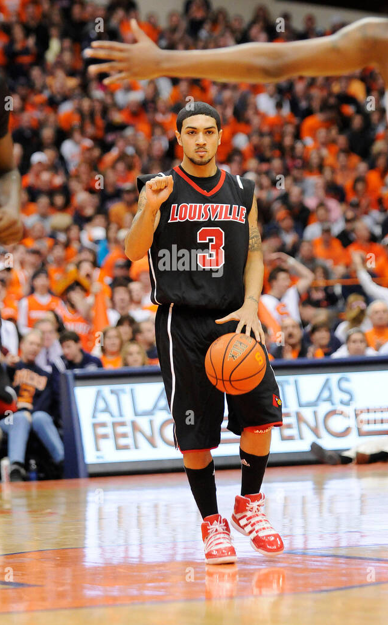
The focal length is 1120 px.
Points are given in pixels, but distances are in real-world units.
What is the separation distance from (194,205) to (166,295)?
51 cm

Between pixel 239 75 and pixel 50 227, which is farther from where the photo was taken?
pixel 50 227

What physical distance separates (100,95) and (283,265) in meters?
7.67

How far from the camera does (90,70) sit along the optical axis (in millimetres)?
4021

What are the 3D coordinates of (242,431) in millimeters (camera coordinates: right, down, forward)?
(259, 638, 6054)

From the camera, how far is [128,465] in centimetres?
1152

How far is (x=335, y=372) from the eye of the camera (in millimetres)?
11935

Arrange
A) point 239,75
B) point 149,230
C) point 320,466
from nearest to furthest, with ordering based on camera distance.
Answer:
point 239,75 < point 149,230 < point 320,466

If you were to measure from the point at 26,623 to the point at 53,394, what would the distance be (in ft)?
25.6

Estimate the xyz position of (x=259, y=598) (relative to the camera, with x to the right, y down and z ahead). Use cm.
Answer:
(27, 117, 464)

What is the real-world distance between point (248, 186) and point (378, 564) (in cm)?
216

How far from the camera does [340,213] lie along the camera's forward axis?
16839mm

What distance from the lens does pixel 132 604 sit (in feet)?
15.0

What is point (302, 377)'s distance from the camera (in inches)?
466

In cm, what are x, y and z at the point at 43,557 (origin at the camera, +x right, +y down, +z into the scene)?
(-81, 132, 608)

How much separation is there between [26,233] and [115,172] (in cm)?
199

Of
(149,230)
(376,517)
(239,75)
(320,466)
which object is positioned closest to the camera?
(239,75)

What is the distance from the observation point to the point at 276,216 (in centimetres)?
1626

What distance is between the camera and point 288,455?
11732 mm

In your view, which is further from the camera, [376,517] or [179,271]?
[376,517]

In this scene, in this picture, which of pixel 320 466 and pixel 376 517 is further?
pixel 320 466

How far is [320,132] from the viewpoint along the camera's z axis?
18527mm

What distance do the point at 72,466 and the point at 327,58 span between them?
8.53 meters
